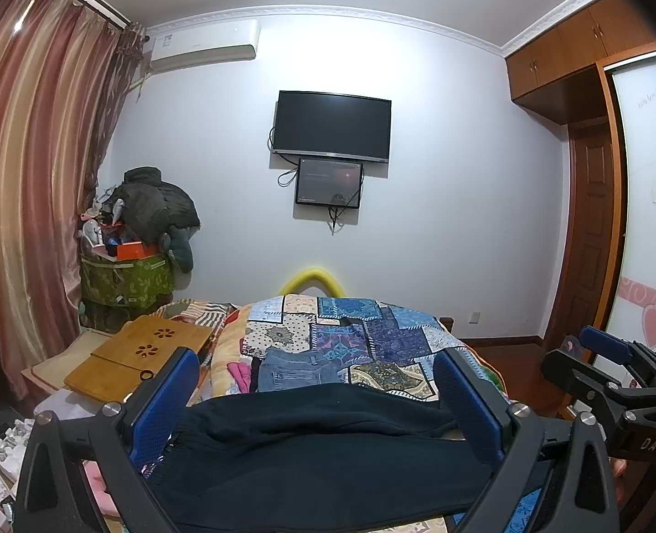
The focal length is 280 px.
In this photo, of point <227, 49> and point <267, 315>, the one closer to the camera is point <267, 315>.
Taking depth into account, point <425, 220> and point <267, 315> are 1.24 metres apart.
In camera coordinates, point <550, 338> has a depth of 1.86 metres.
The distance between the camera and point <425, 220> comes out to 1.75 metres.
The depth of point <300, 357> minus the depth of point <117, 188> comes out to -0.65 metres.
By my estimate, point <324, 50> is 1.46 metres from the camera.
